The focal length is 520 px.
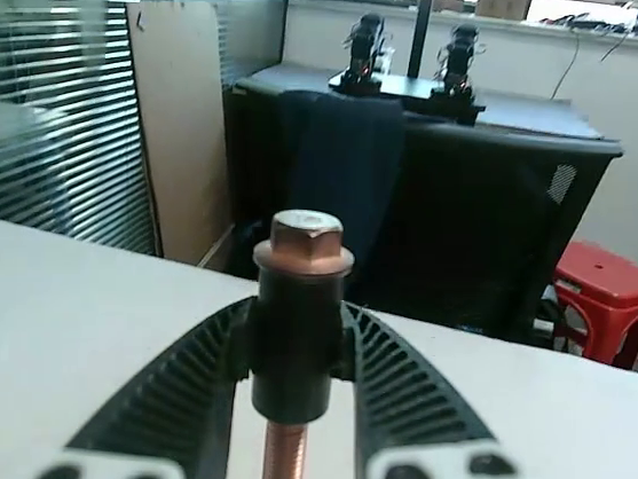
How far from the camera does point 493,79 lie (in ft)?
7.76

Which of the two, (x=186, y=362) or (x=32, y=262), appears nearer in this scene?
(x=186, y=362)

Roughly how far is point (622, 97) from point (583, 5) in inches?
18.05

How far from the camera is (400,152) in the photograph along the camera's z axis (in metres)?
0.71

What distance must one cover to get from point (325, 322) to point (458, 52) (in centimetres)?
180.3

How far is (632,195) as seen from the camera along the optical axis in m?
2.28

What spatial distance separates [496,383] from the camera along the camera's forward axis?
49.4 cm

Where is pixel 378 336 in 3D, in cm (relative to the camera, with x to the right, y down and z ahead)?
(1.3, 2.2, 11.6)

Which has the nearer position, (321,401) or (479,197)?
(321,401)

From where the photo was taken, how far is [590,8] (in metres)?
2.27

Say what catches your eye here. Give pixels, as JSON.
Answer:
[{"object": "red stool", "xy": [599, 289]}]

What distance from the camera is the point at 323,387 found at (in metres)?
0.13

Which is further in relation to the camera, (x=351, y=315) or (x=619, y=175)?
(x=619, y=175)

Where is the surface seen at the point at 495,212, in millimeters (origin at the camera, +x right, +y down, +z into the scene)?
(269, -41, 790)

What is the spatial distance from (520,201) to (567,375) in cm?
32.4

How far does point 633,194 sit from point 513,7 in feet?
3.31

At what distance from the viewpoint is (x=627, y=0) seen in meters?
2.21

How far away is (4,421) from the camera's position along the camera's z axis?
0.39 metres
